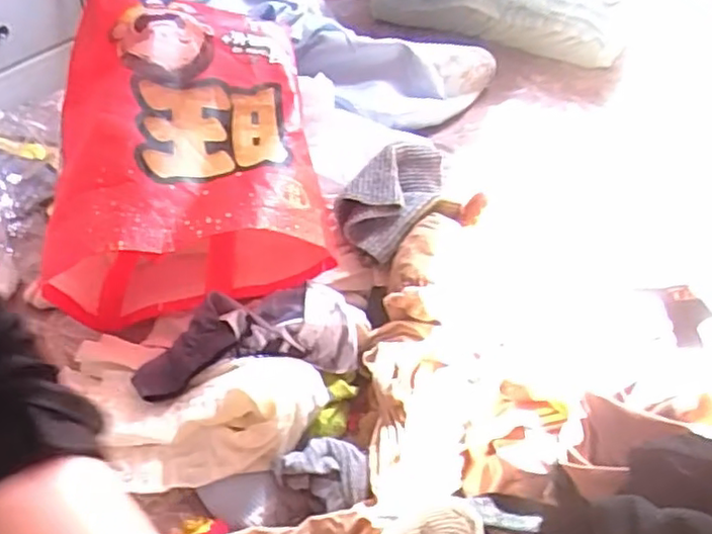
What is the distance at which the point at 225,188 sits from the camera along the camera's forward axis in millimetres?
575

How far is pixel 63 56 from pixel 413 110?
83.7 cm

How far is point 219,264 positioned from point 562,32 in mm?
783

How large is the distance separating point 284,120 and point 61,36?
0.99m

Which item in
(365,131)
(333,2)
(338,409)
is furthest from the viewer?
(333,2)

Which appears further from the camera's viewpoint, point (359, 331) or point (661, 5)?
point (661, 5)

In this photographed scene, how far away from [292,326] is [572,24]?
834 mm

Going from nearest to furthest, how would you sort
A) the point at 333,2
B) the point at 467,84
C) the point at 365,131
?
the point at 365,131 → the point at 467,84 → the point at 333,2

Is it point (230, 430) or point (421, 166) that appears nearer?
point (230, 430)

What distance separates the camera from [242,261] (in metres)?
0.67

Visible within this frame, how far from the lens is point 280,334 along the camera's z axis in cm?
55.8

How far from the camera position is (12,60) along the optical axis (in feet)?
4.39

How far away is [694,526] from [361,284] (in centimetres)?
37.4

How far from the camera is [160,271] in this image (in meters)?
0.67

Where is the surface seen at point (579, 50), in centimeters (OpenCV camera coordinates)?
(39.6, -38.5, 115.8)

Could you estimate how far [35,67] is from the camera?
135.0 cm

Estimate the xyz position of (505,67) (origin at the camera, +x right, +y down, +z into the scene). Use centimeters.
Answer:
(24.8, -33.1, 108.3)

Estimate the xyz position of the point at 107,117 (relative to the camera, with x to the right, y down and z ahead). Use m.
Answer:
(-0.228, -0.137, 0.599)

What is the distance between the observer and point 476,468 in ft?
1.53

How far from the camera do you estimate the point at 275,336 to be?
55.8cm

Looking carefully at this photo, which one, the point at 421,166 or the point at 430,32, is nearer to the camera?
the point at 421,166

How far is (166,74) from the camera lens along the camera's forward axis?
2.073 feet

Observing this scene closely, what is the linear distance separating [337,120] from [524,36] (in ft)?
1.57
